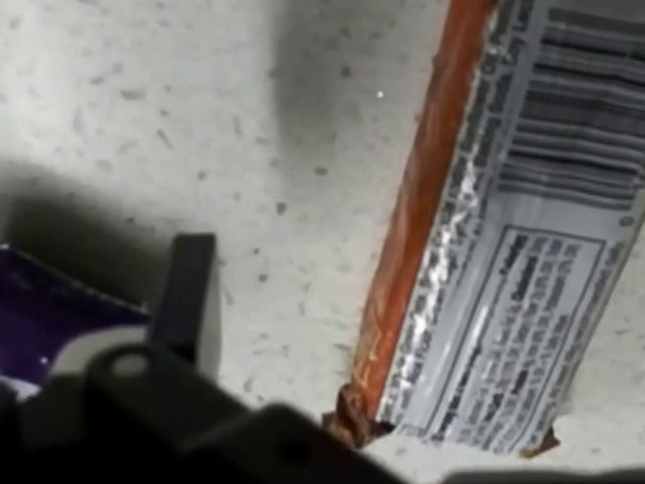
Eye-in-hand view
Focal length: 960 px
Question: what depth is pixel (518,251) at
Answer: 15.9 centimetres from the camera.

Question: From the camera's point of view, which is nearer: pixel (455,293) or pixel (160,421)?
Answer: Pixel (160,421) is nearer.

Question: What depth does the camera see the purple wrapper at (12,321) at?
Answer: It's roughly 17.6 centimetres from the lens.

Question: In terms of distance to the camera, which is greater: pixel (138,109) or pixel (292,434)?
Answer: Looks like pixel (138,109).

Question: Please determine how far apart the purple wrapper at (12,321) and pixel (292,434) are.
Answer: That's roughly 9.6 centimetres.

